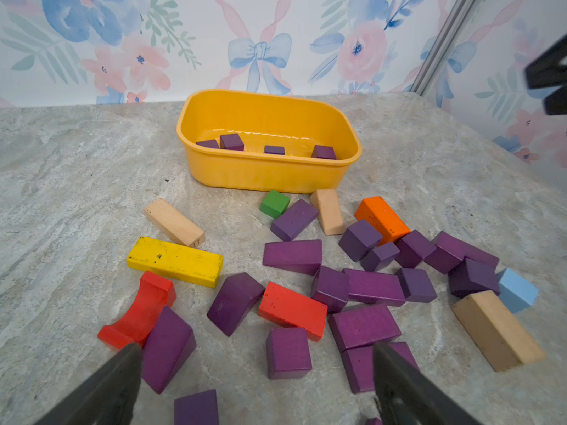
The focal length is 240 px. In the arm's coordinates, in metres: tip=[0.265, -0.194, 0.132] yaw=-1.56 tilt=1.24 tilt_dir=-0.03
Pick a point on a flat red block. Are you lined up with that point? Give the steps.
Flat red block: pixel (292, 310)
Going straight down, the gripper lands at: (240, 404)
Error right in the image ≈ 0.044 m
Error up in the image ≈ 0.064 m
Image right, in the arm's axes = (cos(yaw), sin(yaw)) = (cos(-1.56), sin(-1.56)) = (0.011, -1.000)
Image up, in the arm's axes = (-sin(yaw), cos(yaw)) = (1.000, 0.011)
Move = error right × image right + error up × image up = 0.044 × (0.011, -1.000) + 0.064 × (1.000, 0.011) = (0.064, -0.043) m
New position = tip + move = (0.265, -0.194) + (0.064, -0.043) = (0.329, -0.237) m
Length of the move = √(0.064² + (-0.043)²) = 0.077 m
Lined up (within 0.02 m)? 0.077 ≥ 0.02, so no
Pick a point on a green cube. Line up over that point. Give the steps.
Green cube: pixel (274, 203)
Going straight down, the gripper lands at: (240, 404)
Error right in the image ≈ 0.032 m
Error up in the image ≈ 0.192 m
Image right, in the arm's axes = (cos(yaw), sin(yaw)) = (cos(-1.56), sin(-1.56)) = (0.011, -1.000)
Image up, in the arm's axes = (-sin(yaw), cos(yaw)) = (1.000, 0.011)
Move = error right × image right + error up × image up = 0.032 × (0.011, -1.000) + 0.192 × (1.000, 0.011) = (0.192, -0.030) m
New position = tip + move = (0.265, -0.194) + (0.192, -0.030) = (0.457, -0.224) m
Length of the move = √(0.192² + (-0.030)²) = 0.194 m
Already lined up (within 0.02 m)? 0.194 ≥ 0.02, so no
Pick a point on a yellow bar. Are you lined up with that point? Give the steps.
Yellow bar: pixel (174, 261)
Going straight down, the gripper lands at: (240, 404)
Error right in the image ≈ -0.071 m
Error up in the image ≈ 0.104 m
Image right, in the arm's axes = (cos(yaw), sin(yaw)) = (cos(-1.56), sin(-1.56)) = (0.011, -1.000)
Image up, in the arm's axes = (-sin(yaw), cos(yaw)) = (1.000, 0.011)
Move = error right × image right + error up × image up = -0.071 × (0.011, -1.000) + 0.104 × (1.000, 0.011) = (0.103, 0.072) m
New position = tip + move = (0.265, -0.194) + (0.103, 0.072) = (0.368, -0.122) m
Length of the move = √(0.103² + 0.072²) = 0.126 m
Lined up (within 0.02 m)? 0.126 ≥ 0.02, so no
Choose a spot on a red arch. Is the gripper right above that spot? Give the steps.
Red arch: pixel (139, 312)
Going straight down, the gripper lands at: (240, 404)
Error right in the image ≈ -0.090 m
Error up in the image ≈ 0.057 m
Image right, in the arm's axes = (cos(yaw), sin(yaw)) = (cos(-1.56), sin(-1.56)) = (0.011, -1.000)
Image up, in the arm's axes = (-sin(yaw), cos(yaw)) = (1.000, 0.011)
Move = error right × image right + error up × image up = -0.090 × (0.011, -1.000) + 0.057 × (1.000, 0.011) = (0.056, 0.091) m
New position = tip + move = (0.265, -0.194) + (0.056, 0.091) = (0.321, -0.103) m
Length of the move = √(0.056² + 0.091²) = 0.107 m
Lined up (within 0.02 m)? 0.107 ≥ 0.02, so no
